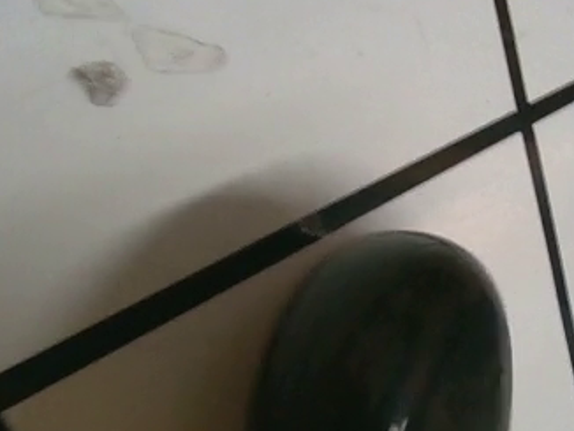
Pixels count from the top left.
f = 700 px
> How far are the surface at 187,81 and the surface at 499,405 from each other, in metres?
Approx. 0.055 metres.
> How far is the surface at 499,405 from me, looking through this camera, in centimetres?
Approx. 8.1 centimetres.
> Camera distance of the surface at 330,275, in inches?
Approx. 3.1 inches.
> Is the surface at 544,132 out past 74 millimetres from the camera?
Yes.
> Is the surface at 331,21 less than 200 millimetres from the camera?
Yes.
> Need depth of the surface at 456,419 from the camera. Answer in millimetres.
Approx. 73 millimetres.
